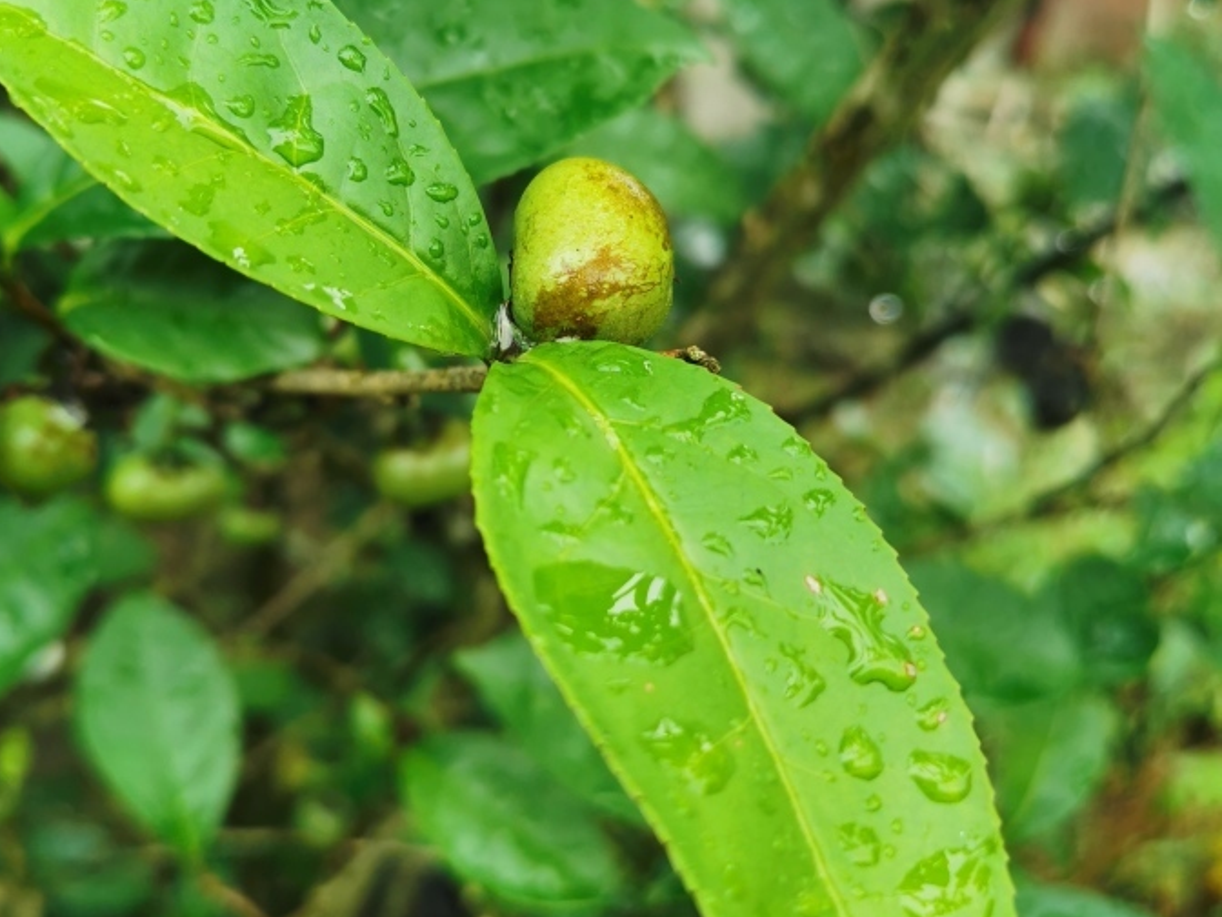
(1) Does the unripe camellia fruit seen at x=591, y=255 appear deeper in the image than the leaf with water droplets seen at x=770, y=730?
Solution: Yep
(2) From where the camera sits, does point x=884, y=861 lie nearer than point x=586, y=306?
Solution: Yep
(3) I want to know how far point x=944, y=856 is from the camera. Give it in inches.
Solution: 5.7 inches
(4) What's the distance to point x=728, y=817 from the camera position, in inches?
Solution: 5.6 inches
